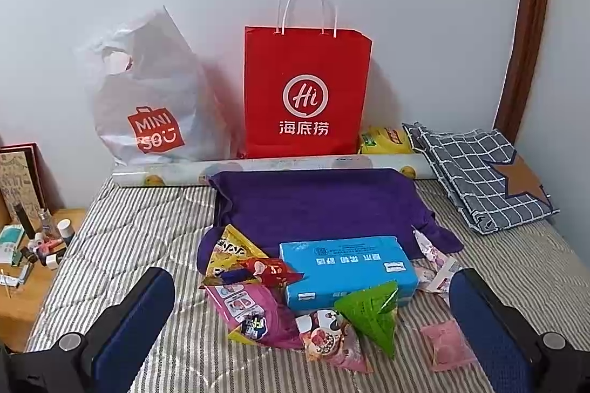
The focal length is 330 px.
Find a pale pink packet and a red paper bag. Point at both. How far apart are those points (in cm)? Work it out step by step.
Pale pink packet: pixel (445, 344), depth ≈ 31.8 cm
Red paper bag: pixel (305, 93), depth ≈ 60.6 cm
Difference across the image ≈ 37.9 cm
Depth difference = 60.6 − 31.8 = 28.8 cm
Distance = √(difference across the image² + depth difference²) = √(37.9² + 28.8²) = 47.6 cm
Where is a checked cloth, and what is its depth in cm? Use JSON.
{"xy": [480, 179], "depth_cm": 63.5}
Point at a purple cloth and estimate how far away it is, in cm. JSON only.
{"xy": [319, 203], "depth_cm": 57.1}
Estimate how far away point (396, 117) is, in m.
0.791
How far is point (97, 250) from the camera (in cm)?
42.3
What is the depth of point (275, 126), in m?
0.634
